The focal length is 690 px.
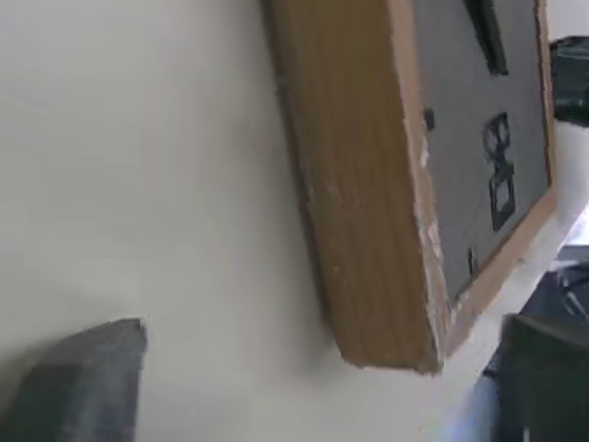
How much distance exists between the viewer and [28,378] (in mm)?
76

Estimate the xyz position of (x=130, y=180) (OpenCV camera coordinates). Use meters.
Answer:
(-0.025, -0.006, 0.105)

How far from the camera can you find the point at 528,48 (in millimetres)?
235

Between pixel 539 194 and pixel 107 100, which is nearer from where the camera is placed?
pixel 107 100

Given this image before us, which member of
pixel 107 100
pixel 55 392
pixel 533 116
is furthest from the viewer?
pixel 533 116

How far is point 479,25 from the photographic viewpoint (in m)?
0.192

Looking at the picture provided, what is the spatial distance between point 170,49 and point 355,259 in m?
0.055

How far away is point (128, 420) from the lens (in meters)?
0.089

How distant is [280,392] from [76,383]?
0.068 m

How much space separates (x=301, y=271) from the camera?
14.3 cm

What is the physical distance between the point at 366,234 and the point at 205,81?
4.4 cm

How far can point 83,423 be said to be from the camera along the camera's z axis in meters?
0.069

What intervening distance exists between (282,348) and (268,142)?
0.041 metres

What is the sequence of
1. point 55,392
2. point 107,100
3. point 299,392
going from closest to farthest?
point 55,392
point 107,100
point 299,392

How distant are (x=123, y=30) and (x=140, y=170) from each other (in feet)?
0.068

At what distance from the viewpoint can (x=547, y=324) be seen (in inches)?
3.76

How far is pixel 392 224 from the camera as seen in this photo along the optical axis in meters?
0.133

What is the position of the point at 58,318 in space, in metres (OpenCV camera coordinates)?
(-0.032, 0.013, 0.092)

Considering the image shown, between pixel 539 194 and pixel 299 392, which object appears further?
pixel 539 194

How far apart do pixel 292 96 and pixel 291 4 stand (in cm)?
1.7

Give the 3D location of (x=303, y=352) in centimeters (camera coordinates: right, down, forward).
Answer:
(0.2, 2.8, 14.4)

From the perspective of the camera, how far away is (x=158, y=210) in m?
0.110

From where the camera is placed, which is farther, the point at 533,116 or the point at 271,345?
the point at 533,116
